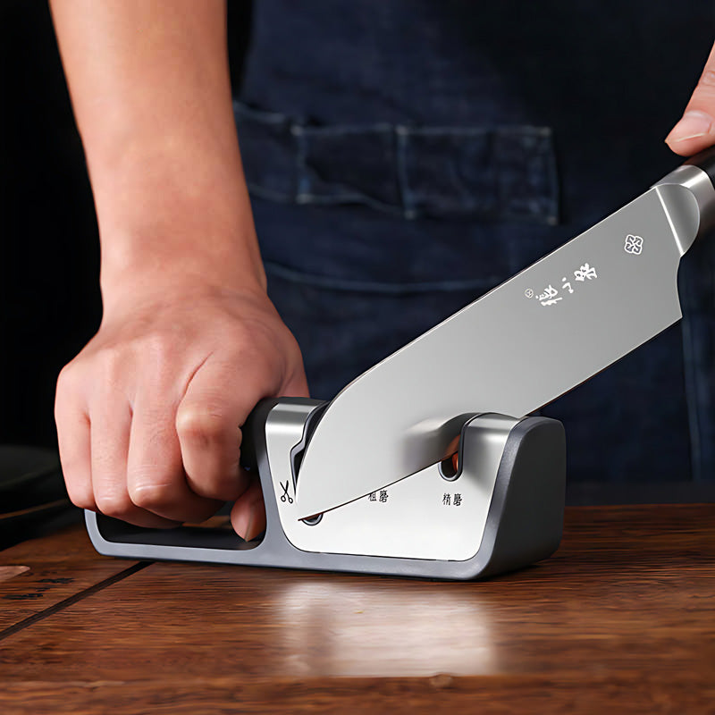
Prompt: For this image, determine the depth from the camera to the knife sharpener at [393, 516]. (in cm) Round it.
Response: 53 centimetres.

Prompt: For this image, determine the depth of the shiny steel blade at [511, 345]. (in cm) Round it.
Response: 52 centimetres.

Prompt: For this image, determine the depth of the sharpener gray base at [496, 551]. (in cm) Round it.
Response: 51 centimetres.

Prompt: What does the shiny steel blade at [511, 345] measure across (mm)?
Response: 45 millimetres.

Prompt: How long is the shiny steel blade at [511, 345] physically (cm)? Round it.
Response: 19 centimetres.

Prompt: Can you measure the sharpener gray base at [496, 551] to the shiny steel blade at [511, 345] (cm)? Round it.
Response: 8 centimetres.

